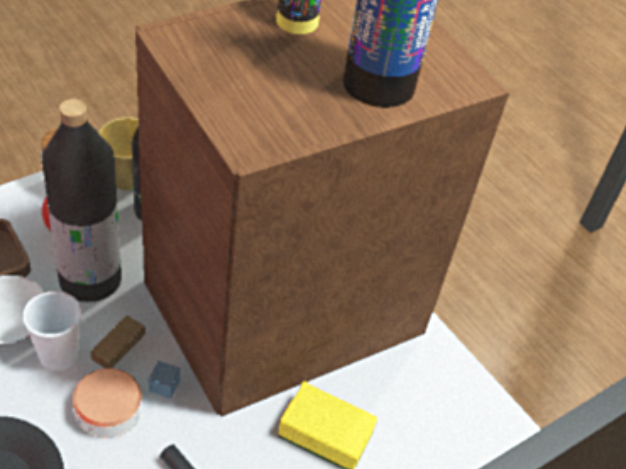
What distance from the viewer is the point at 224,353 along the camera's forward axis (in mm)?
1091

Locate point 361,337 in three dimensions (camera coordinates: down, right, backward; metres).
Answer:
(0.134, 0.062, -1.226)

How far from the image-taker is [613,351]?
225.8cm

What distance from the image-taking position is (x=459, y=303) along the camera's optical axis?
2.301m

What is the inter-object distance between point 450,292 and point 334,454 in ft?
4.016

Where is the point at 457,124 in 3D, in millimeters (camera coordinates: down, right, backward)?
(-114, 150, -993)

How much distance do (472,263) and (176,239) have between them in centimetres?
140.6

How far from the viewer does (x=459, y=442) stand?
3.957 ft

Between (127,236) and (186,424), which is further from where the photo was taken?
(127,236)

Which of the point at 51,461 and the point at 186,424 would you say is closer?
the point at 51,461

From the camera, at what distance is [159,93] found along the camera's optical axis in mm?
997

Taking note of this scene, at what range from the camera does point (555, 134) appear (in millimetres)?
2767

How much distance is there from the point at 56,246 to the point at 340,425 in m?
0.434

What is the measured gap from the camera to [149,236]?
1212 millimetres

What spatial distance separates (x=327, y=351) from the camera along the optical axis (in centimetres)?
120.5

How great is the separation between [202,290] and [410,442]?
0.341 meters
